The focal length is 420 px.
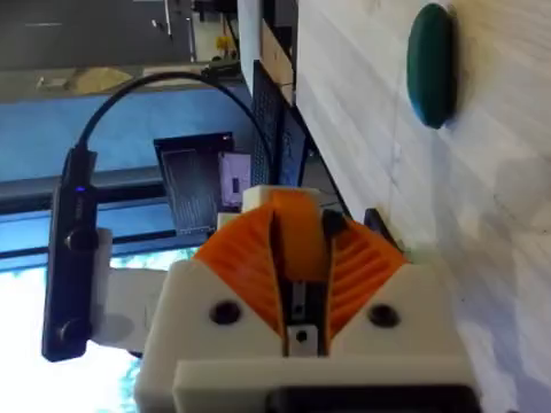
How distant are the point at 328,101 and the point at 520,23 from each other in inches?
16.14

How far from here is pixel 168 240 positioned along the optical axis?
3474 millimetres

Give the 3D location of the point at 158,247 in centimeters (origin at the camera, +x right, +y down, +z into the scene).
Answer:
(-94.5, 33.1, 347.5)

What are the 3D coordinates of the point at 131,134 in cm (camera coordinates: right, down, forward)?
(-108.1, -54.2, 321.0)

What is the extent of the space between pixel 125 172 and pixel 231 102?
100.6 centimetres

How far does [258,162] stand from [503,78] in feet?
3.285

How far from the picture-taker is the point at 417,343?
0.126 meters

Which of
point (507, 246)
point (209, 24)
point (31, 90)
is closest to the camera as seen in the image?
point (507, 246)

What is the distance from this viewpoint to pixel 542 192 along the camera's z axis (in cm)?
23.5

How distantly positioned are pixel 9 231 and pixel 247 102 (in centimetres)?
194.9

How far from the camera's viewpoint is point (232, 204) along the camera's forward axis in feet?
6.497

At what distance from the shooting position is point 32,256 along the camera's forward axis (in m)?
2.956

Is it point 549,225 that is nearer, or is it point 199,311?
point 199,311

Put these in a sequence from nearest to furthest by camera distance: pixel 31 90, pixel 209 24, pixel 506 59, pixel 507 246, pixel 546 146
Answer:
pixel 546 146 → pixel 506 59 → pixel 507 246 → pixel 31 90 → pixel 209 24

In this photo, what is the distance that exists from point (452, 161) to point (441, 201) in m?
0.040

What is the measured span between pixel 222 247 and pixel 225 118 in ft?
10.344

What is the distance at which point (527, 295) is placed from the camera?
259 millimetres

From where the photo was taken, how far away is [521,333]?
0.269 meters

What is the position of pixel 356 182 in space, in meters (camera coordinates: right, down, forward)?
(0.110, -0.032, 0.562)

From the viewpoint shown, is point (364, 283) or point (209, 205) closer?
point (364, 283)

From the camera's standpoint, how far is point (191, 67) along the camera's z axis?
3.444 m

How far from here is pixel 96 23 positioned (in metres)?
5.836

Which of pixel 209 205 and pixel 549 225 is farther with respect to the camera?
pixel 209 205
